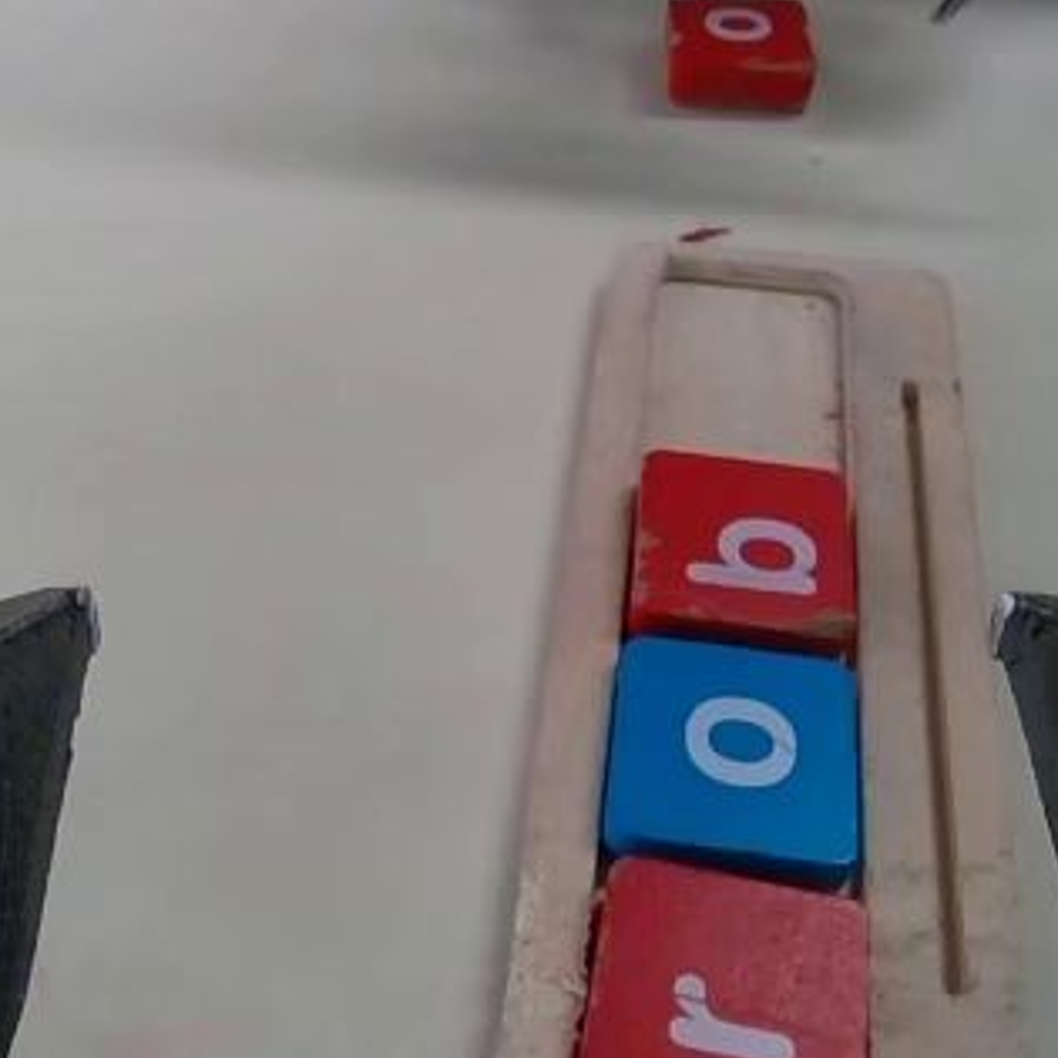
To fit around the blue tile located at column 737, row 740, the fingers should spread 3.0 centimeters.
